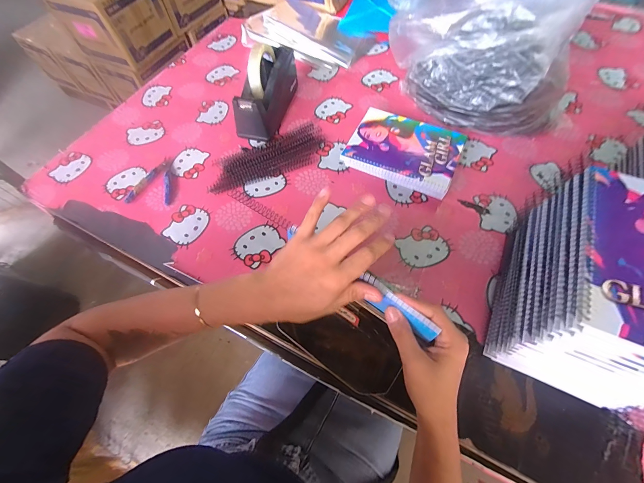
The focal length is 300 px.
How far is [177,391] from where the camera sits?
127.0 cm

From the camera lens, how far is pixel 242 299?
31.9cm

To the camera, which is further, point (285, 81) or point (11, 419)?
point (285, 81)

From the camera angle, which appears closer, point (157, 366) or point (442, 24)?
point (442, 24)

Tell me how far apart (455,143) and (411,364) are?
44.2cm

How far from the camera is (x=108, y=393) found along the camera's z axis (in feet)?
3.918

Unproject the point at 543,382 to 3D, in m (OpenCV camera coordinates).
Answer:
(0.294, 0.187, 0.401)

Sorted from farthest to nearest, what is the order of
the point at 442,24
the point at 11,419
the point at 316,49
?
the point at 316,49
the point at 442,24
the point at 11,419

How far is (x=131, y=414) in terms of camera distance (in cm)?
122.6

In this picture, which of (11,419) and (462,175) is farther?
(462,175)

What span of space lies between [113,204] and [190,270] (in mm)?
231

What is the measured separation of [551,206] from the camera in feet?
1.241

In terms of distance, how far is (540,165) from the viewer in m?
0.580

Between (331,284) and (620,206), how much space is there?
1.035ft

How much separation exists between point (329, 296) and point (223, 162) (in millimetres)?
435

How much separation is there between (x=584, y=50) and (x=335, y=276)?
97.4cm

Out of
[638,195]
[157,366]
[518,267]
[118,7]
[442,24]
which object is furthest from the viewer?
[118,7]

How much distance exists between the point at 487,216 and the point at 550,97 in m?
0.262

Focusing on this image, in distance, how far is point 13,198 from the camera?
1.663 metres

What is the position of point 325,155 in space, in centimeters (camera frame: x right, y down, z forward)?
(0.8, -17.6, 62.3)

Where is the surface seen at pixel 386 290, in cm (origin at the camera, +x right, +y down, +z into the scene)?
(6.7, 5.1, 31.6)

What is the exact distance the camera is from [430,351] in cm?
30.4

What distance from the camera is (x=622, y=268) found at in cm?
28.6
